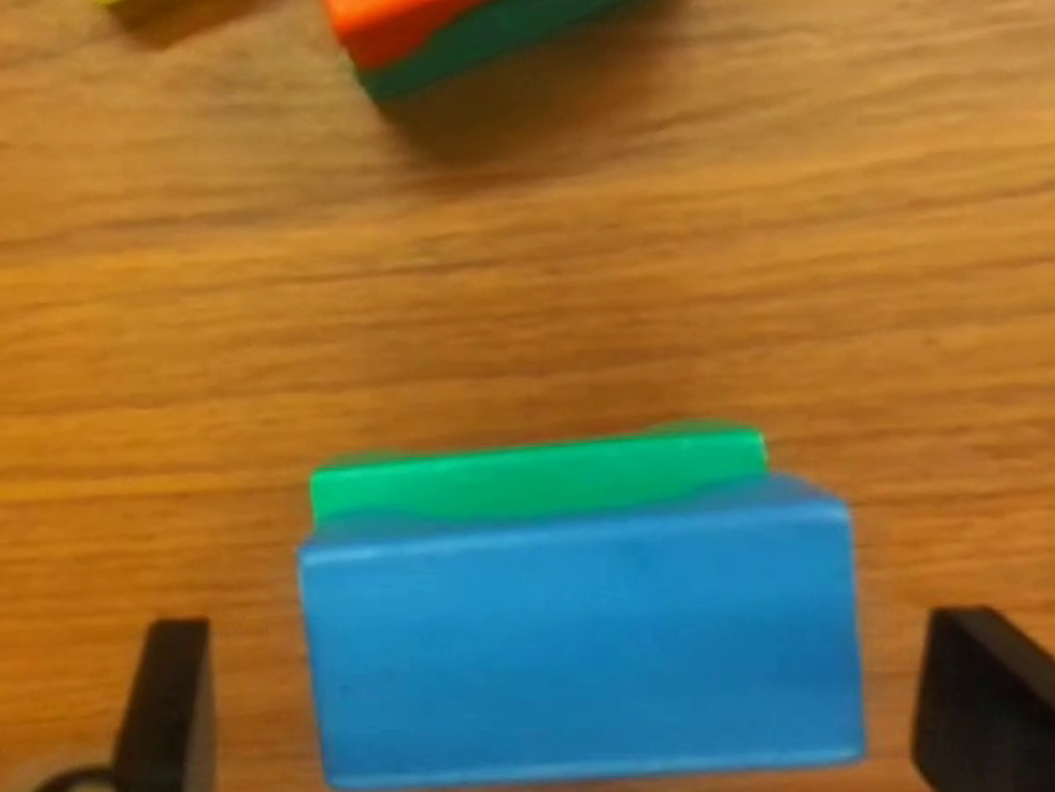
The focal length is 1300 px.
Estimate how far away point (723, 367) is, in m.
0.230
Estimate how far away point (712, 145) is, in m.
0.224
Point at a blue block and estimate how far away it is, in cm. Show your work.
Position in the image: (591, 645)
Edges: (310, 655), (854, 616)
Apparent size = √((854 - 310)² + (655 - 616)²) = 545 px
Actual size ≈ 6.6 cm
Distance = focal length × actual size / apparent size = 1300 × 6.6 / 545 = 15.7 cm
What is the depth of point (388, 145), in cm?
23.2
